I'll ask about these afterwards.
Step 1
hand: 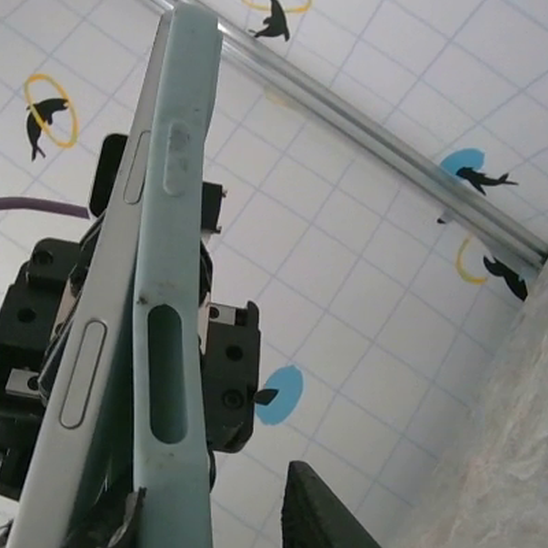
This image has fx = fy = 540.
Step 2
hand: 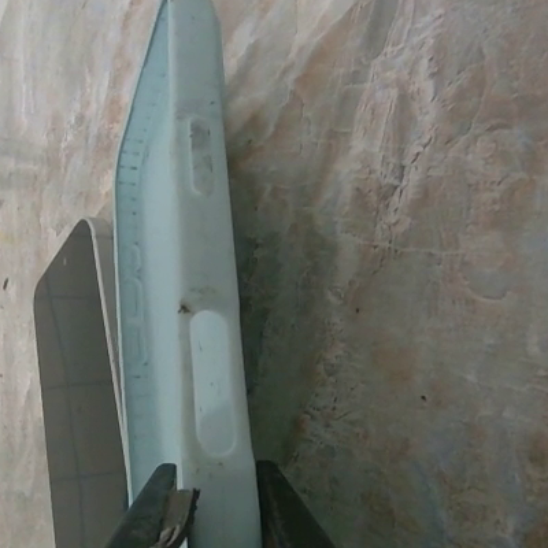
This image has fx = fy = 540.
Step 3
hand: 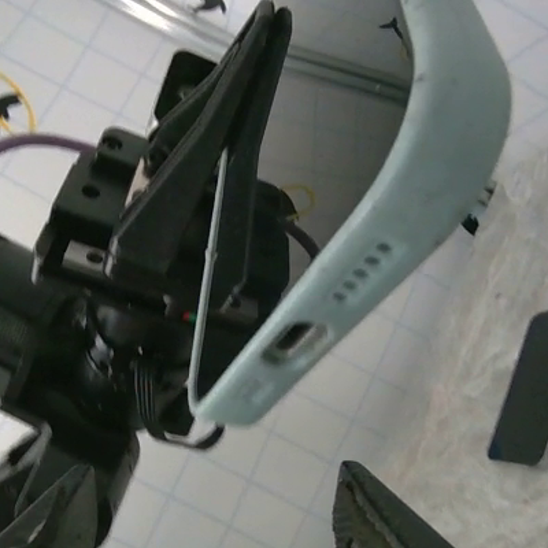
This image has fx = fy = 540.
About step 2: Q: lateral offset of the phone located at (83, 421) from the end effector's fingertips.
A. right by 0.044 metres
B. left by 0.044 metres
B. left by 0.044 metres
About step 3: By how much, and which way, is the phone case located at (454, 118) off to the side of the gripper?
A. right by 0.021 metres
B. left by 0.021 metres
A. right by 0.021 metres
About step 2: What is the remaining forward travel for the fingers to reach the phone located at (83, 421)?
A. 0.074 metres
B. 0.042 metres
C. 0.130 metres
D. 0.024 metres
A. 0.074 metres
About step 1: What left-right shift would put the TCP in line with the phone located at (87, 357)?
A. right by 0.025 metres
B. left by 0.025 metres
B. left by 0.025 metres
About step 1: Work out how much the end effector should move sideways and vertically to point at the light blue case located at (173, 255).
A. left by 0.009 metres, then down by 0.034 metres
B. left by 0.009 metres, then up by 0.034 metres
B. left by 0.009 metres, then up by 0.034 metres
